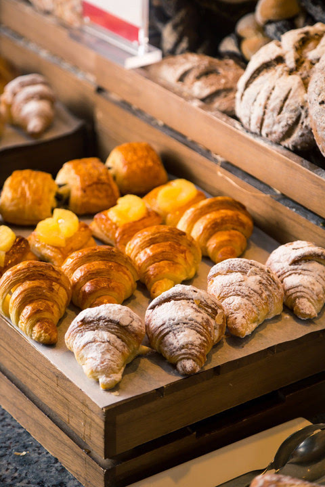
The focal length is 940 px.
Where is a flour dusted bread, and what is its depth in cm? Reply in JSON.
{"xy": [200, 78], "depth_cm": 163.6}
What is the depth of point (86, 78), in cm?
182.2
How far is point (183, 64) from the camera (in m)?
1.676
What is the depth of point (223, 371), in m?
1.225
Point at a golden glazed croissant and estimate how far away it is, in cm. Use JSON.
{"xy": [185, 326], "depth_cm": 119.7}
